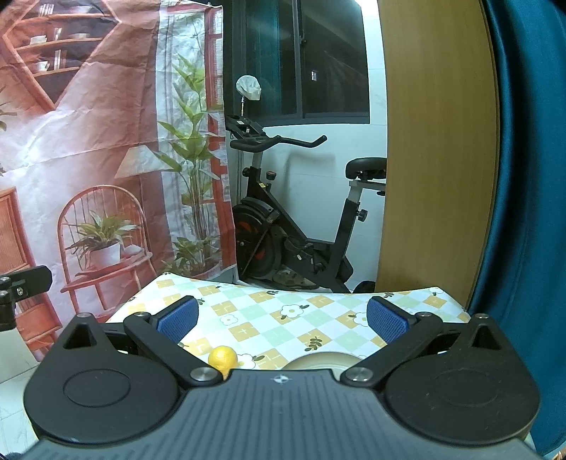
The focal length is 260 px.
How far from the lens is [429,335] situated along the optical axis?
7.0 centimetres

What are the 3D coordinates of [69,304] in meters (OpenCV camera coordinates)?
(-0.843, 0.281, 0.768)

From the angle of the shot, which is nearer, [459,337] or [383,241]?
[459,337]

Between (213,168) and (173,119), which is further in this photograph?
(213,168)

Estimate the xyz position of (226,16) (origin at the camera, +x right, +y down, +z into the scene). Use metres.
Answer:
(-0.417, -1.658, 1.476)

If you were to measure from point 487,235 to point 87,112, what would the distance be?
1.342 metres

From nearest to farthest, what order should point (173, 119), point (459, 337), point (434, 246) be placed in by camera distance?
point (459, 337) < point (434, 246) < point (173, 119)

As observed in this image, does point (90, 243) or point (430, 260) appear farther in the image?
point (90, 243)

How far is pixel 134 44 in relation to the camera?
2.449 ft

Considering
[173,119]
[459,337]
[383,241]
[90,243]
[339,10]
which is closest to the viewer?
[459,337]

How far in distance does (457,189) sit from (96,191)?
1.182m

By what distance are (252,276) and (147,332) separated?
5.013 ft

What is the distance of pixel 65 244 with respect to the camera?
2.430ft

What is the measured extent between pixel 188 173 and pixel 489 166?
3.803 ft

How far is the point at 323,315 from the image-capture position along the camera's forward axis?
0.599 metres

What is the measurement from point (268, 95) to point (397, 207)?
1.389m

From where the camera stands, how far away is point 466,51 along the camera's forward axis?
0.410 m

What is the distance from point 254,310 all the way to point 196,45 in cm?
119.9

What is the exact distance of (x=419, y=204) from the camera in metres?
0.635

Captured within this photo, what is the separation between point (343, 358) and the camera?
0.439m

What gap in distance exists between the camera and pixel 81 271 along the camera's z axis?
2.653 feet

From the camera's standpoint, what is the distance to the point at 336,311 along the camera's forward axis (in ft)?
2.007

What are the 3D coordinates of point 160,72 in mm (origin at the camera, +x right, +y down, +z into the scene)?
(-522, -692, 897)
